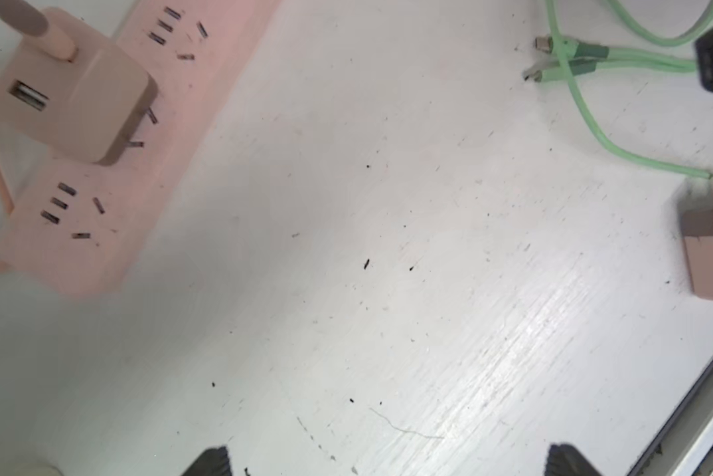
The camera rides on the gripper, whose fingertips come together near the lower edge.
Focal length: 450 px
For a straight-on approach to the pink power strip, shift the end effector 12.9 cm left and 0.3 cm up.
